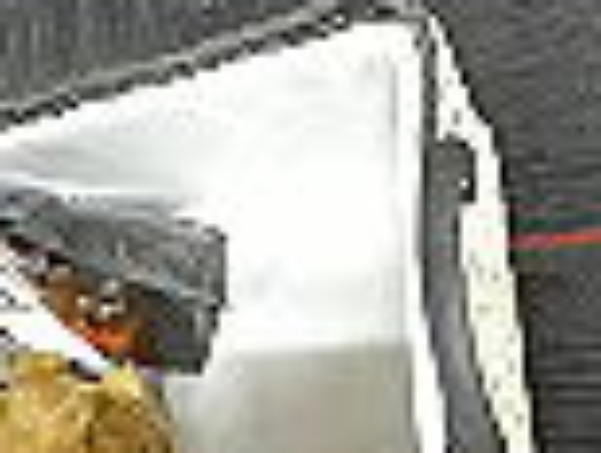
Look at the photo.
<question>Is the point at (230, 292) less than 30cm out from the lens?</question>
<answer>No.</answer>
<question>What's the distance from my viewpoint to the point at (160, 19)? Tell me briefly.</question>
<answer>The point at (160, 19) is at a depth of 60.9cm.</answer>
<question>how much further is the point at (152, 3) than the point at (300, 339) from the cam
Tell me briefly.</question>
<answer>Depth-wise, the point at (152, 3) exceeds the point at (300, 339) by 16.4cm.</answer>
